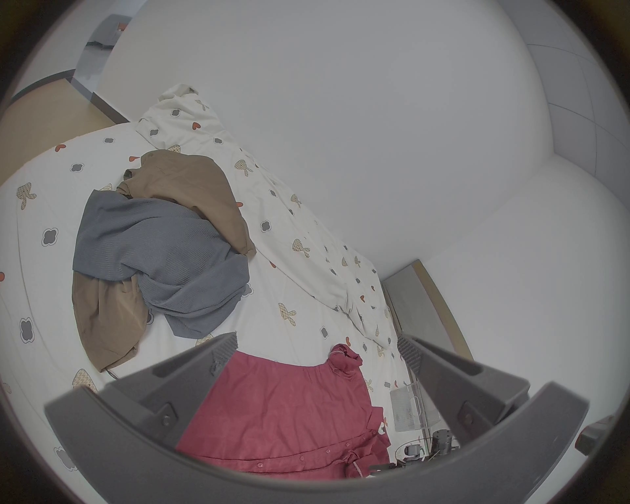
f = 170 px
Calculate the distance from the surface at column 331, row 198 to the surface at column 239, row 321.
83.3 centimeters
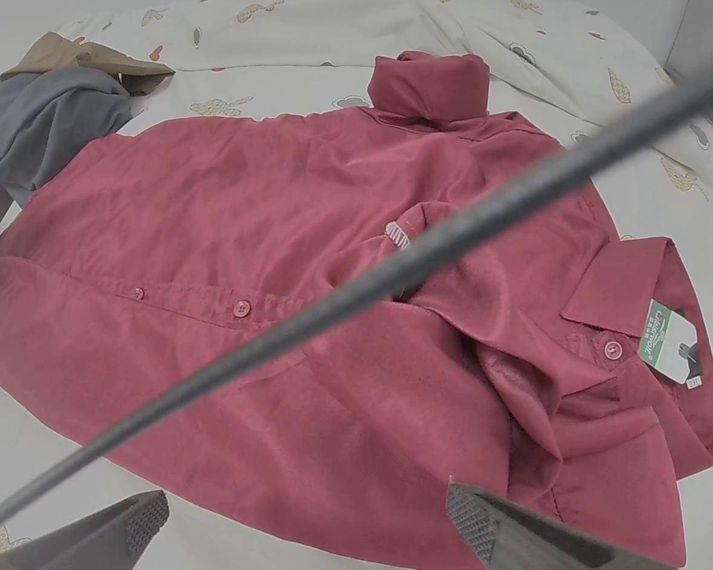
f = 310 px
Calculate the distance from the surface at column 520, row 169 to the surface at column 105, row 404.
37.7 centimeters
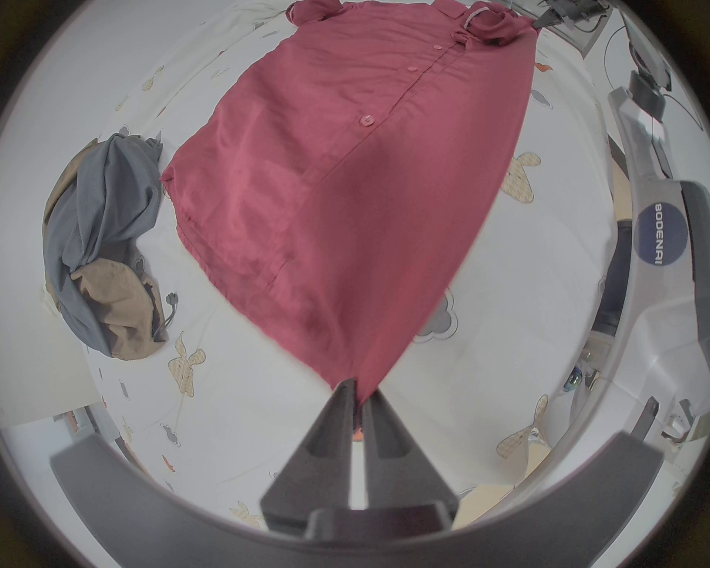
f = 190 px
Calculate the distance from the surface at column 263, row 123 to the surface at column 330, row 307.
19.6 centimeters
